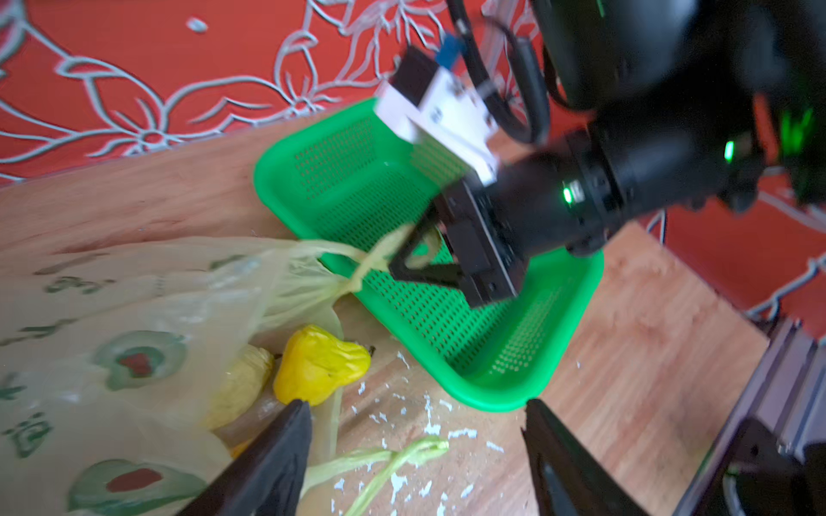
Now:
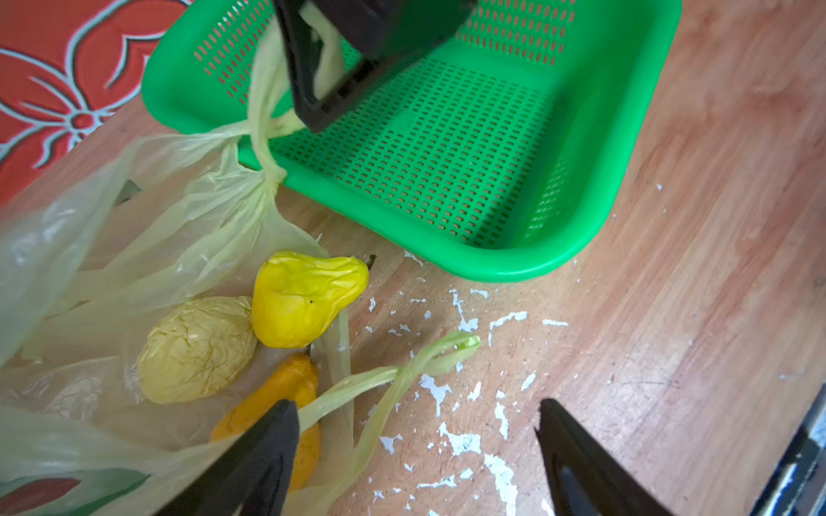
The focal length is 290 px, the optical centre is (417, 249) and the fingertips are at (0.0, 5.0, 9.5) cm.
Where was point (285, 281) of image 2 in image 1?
[316, 353]
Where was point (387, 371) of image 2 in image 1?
[383, 451]
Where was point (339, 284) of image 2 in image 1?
[349, 366]
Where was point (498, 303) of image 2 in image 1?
[458, 418]
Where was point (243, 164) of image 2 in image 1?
[321, 263]
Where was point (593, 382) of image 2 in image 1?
[513, 504]
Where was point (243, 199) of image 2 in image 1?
[314, 287]
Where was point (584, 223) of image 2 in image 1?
[532, 385]
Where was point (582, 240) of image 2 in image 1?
[529, 397]
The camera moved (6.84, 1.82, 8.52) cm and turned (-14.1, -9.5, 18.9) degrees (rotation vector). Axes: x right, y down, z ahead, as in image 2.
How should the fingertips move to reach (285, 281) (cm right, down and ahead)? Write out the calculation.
Match in image 1: (316, 353)
Lens distortion: small
Corrected for the turn = (316, 353) rotated by (14.1, 9.5, -18.9) degrees = (395, 293)
Shift in x = 395 - 285 = 110 px
Pixels from centre = 395 - 417 = -22 px
Depth = (focal length × move right - pixels from centre × move ahead) / shift = (290 × 6.84 - (-22) × 8.52) / 110 = (1983.6 - (-187.44)) / 110 = 2171.04 / 110 = 19.7 cm
Right of the camera ≈ -9.0 cm
Down from the camera ≈ 2.0 cm
From the fingertips = (right, down, depth) - fingertips = (-9.0, 2.0, 19.7) - (0.0, 5.0, 9.5) = (-9.0, -3.0, 10.2) cm
Would the fingertips close on that exact spot? no
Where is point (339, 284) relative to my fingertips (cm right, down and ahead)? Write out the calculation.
Match in image 1: (349, 366)
Lens distortion: small
Corrected for the turn = (349, 366) rotated by (14.1, 9.5, -18.9) degrees = (427, 296)
Shift in x = 427 - 339 = 88 px
Pixels from centre = 427 - 417 = 10 px
Depth = (focal length × move right - pixels from centre × move ahead) / shift = (290 × 6.84 - 10 × 8.52) / 88 = (1983.6 - 85.2) / 88 = 1898.4 / 88 = 21.6 cm
Right of the camera ≈ -5.8 cm
Down from the camera ≈ 2.4 cm
From the fingertips = (right, down, depth) - fingertips = (-5.8, 2.4, 21.6) - (0.0, 5.0, 9.5) = (-5.8, -2.6, 12.1) cm
Would the fingertips close on that exact spot? no
